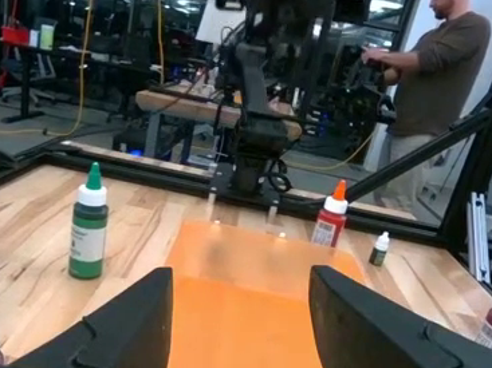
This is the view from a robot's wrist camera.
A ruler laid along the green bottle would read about 0.122 m.
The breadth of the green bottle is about 0.034 m.
